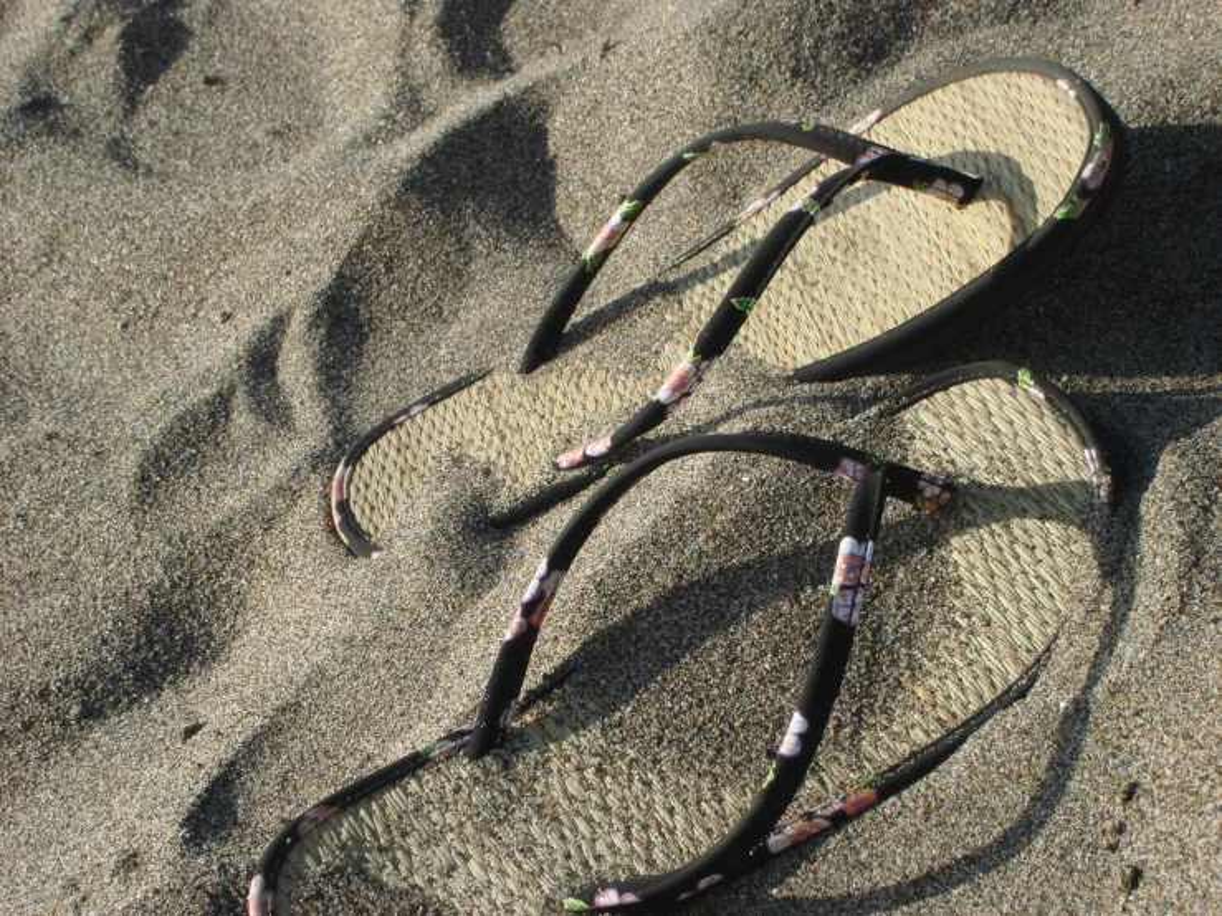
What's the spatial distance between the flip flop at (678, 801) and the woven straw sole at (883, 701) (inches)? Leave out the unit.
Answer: 2.1
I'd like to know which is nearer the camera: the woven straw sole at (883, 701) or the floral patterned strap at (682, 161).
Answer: woven straw sole
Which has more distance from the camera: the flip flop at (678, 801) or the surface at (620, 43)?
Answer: surface at (620, 43)
